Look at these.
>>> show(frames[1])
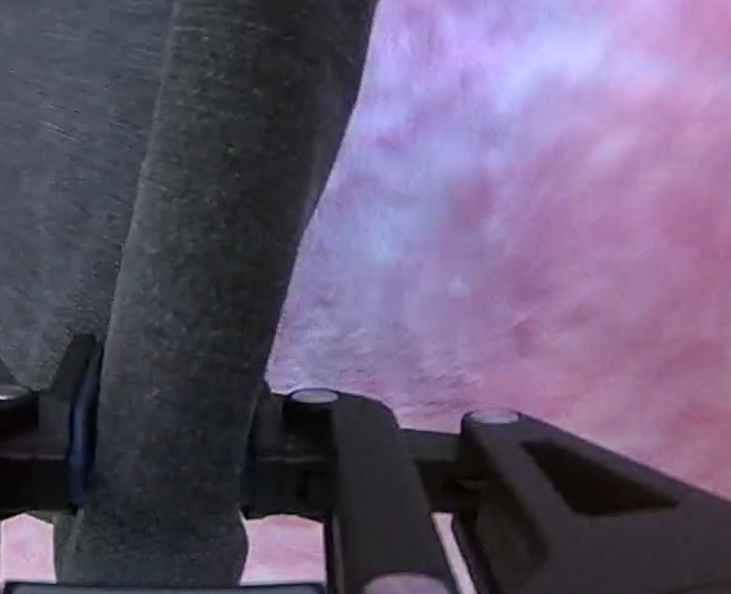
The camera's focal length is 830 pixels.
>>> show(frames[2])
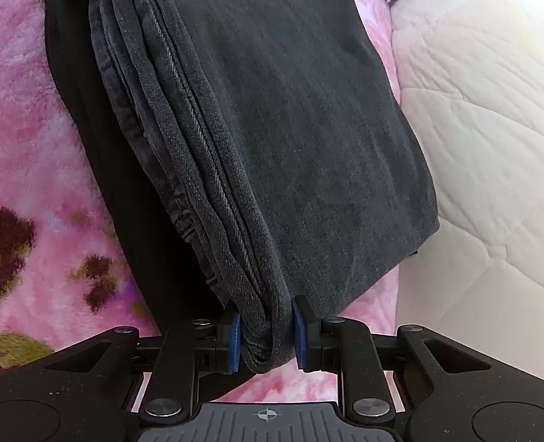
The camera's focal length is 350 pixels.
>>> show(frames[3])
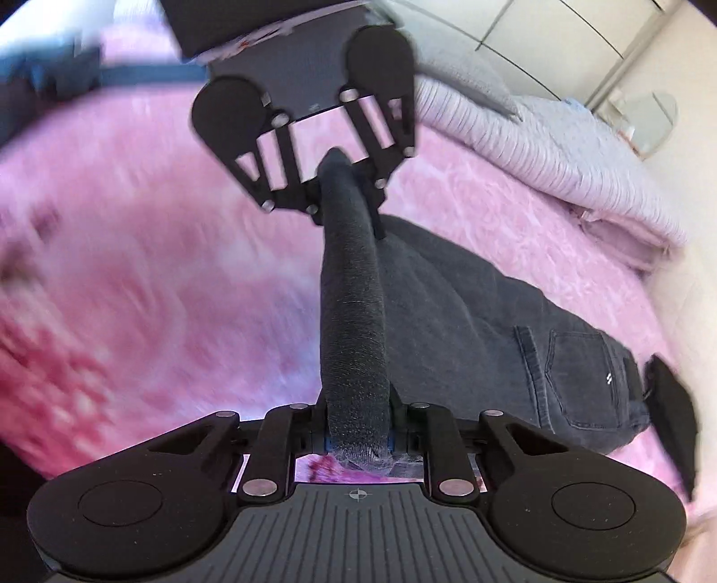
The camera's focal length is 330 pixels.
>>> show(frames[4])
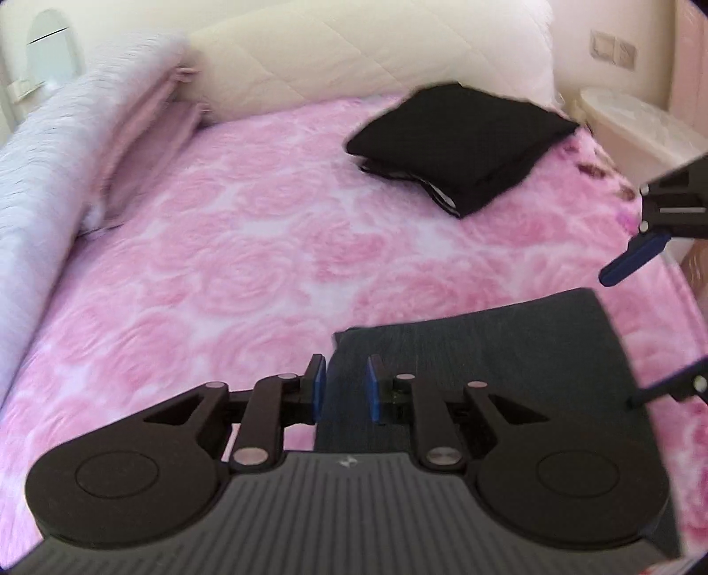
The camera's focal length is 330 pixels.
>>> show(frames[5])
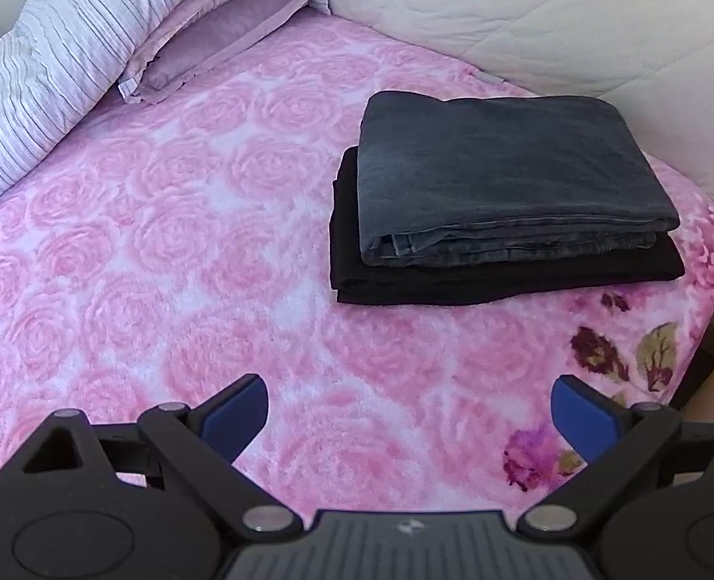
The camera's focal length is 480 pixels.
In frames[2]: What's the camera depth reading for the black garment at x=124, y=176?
The depth is 6 inches.
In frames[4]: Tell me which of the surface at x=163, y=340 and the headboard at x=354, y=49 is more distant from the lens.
The headboard at x=354, y=49 is farther.
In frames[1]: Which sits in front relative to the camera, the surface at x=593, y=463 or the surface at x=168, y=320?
Should be the surface at x=593, y=463.
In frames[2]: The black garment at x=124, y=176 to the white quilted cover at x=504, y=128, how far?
roughly 15 inches
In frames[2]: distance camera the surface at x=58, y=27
6 inches or so.
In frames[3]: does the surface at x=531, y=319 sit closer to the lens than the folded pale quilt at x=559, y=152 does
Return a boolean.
true
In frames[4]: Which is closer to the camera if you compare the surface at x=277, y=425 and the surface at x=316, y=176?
It's the surface at x=277, y=425.
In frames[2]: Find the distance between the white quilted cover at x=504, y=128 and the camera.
Somewhere near 13 inches.
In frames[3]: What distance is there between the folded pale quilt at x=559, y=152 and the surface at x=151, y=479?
Around 38 inches.
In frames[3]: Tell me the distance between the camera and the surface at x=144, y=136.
That's 14 inches.
